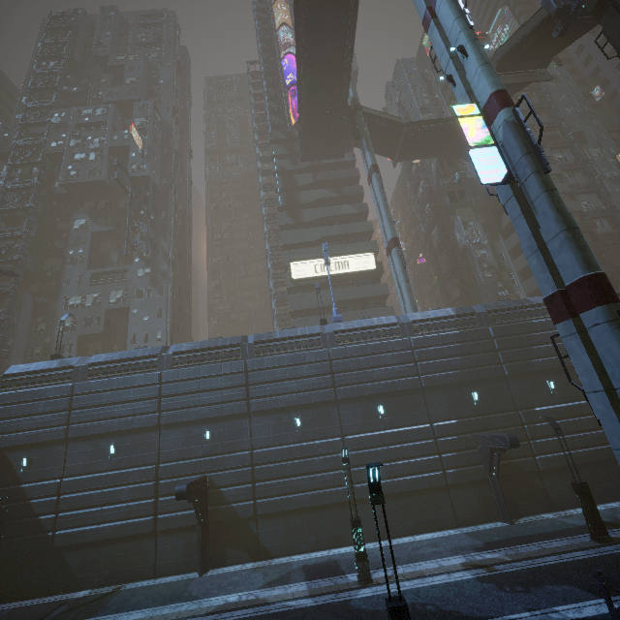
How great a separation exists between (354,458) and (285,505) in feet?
16.5

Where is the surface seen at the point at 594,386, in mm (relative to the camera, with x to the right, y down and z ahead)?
(9623, 2574, 10492)

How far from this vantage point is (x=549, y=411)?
20.9 metres

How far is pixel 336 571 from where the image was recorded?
50.7ft

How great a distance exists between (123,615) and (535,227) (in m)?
24.8

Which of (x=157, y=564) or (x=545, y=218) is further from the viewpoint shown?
(x=157, y=564)

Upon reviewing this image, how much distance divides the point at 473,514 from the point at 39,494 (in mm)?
26719

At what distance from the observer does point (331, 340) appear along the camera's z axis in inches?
909

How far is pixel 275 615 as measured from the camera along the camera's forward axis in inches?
490

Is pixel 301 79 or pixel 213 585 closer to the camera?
pixel 213 585

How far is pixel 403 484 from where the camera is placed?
19.3 meters

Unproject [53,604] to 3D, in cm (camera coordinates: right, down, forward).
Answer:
(-1357, 1558, 1642)

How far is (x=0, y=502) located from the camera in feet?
62.4

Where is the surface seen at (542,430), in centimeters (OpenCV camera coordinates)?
(1536, 795, 2044)

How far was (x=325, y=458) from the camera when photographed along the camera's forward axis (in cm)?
1986

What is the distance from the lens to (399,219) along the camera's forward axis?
59125mm

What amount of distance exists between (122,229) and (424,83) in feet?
169

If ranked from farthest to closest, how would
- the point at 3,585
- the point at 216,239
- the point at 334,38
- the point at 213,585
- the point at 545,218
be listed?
the point at 216,239 → the point at 334,38 → the point at 3,585 → the point at 213,585 → the point at 545,218

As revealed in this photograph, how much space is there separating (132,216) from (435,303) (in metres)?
47.5

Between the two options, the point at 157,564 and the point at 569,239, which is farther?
the point at 157,564

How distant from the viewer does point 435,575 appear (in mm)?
13703

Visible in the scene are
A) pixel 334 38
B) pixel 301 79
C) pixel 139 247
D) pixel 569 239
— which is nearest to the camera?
pixel 569 239

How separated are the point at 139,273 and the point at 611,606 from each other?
4650cm
